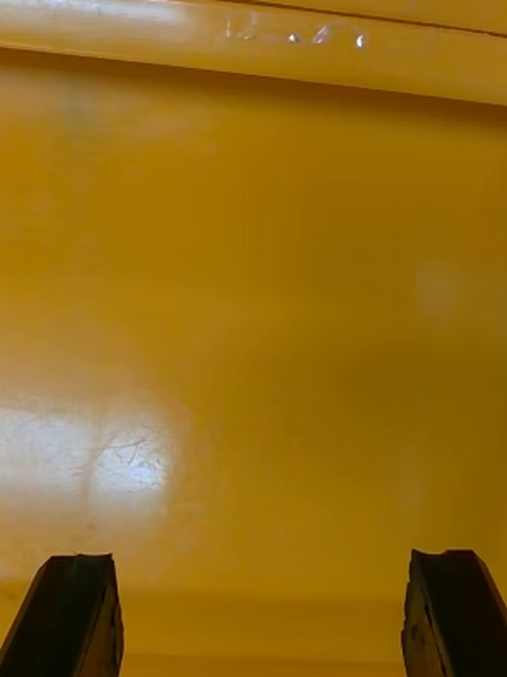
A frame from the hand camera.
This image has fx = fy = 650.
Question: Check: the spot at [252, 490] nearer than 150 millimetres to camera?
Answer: Nope

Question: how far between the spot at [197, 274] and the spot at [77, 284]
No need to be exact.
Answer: About 42 millimetres

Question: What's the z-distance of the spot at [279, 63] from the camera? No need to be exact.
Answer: About 138 millimetres

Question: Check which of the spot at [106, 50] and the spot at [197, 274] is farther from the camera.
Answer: The spot at [197, 274]

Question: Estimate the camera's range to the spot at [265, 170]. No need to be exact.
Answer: About 213 millimetres

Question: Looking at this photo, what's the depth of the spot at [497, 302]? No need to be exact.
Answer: About 241 millimetres

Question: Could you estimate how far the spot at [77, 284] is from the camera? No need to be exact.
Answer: About 228 millimetres

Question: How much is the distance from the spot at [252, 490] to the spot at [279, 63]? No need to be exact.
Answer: About 181 millimetres

